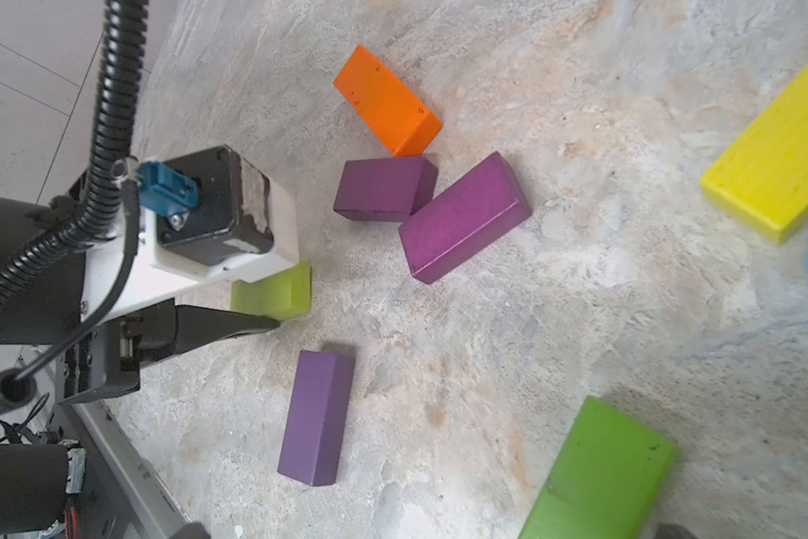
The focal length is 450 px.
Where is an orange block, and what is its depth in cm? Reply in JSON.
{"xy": [394, 111], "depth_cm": 24.9}
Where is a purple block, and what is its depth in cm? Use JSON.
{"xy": [478, 208], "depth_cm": 20.1}
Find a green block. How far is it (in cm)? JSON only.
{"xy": [611, 467], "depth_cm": 14.6}
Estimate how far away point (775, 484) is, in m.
0.13
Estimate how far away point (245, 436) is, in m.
0.28
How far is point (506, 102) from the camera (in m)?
0.22
